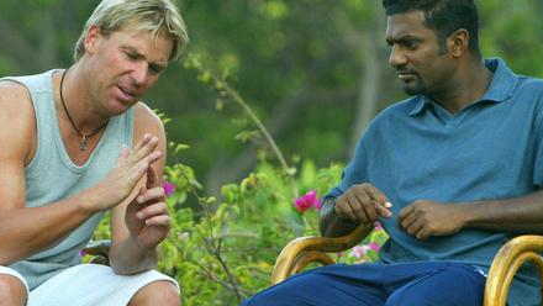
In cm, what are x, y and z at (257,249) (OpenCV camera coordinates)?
(-5, 36, 1063)

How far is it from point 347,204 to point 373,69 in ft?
107

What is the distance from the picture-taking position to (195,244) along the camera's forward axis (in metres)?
10.1

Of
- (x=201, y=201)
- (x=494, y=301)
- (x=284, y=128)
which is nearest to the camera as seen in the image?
(x=494, y=301)

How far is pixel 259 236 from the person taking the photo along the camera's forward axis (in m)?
10.7

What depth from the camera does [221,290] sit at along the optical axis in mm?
10458

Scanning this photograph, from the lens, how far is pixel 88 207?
743cm

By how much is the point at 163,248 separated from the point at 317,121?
3590 centimetres

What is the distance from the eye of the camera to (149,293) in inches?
306

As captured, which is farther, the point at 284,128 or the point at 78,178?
the point at 284,128

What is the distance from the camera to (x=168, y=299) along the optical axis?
7.80 meters

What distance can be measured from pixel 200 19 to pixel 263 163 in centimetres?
3391

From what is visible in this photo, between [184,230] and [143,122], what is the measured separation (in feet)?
5.87

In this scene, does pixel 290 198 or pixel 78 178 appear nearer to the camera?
pixel 78 178

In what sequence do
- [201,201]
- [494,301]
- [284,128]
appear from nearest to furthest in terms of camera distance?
[494,301] → [201,201] → [284,128]

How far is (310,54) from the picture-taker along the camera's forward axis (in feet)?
157

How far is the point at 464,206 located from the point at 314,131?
118ft

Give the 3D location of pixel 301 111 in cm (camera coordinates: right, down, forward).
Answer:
(49, -67, 4699)

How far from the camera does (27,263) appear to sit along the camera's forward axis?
8080 millimetres

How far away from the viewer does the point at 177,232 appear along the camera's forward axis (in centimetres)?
992

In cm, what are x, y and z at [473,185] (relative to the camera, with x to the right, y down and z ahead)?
(56, 9, 803)

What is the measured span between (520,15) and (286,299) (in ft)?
100

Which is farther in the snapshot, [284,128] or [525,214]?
[284,128]
